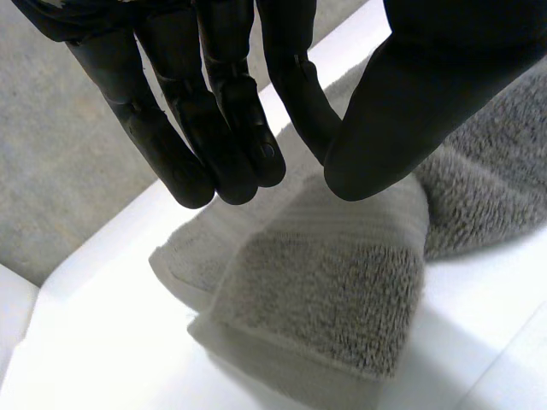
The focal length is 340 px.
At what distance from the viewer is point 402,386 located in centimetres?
13.9

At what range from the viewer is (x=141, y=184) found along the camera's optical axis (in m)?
0.587

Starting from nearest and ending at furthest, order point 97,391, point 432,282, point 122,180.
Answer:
point 432,282 < point 97,391 < point 122,180

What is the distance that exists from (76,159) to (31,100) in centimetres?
10.0

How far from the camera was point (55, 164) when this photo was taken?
520mm

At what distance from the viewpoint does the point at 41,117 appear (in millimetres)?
488

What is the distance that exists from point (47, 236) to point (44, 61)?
274mm

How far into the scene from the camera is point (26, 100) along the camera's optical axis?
470 millimetres

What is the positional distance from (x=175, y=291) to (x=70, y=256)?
1.258 feet

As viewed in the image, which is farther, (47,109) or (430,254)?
(47,109)

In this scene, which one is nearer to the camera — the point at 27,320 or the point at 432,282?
the point at 432,282

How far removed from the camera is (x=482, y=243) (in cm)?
16.4

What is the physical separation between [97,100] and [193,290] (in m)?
0.390

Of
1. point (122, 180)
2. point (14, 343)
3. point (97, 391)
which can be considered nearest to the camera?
point (97, 391)

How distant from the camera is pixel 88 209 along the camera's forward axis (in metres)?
0.564

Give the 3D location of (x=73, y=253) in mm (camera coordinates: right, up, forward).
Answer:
(-345, -78, 574)

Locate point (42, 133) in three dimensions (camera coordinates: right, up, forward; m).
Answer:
(-0.346, 0.111, 0.496)

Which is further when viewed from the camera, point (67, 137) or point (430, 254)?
point (67, 137)

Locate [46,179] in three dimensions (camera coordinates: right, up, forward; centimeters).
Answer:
(-35.8, 4.4, 52.2)

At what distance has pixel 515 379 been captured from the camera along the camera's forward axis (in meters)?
0.122

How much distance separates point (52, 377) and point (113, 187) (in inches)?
13.10

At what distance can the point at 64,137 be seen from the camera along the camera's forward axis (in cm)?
51.1

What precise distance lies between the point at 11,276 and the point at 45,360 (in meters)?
0.267
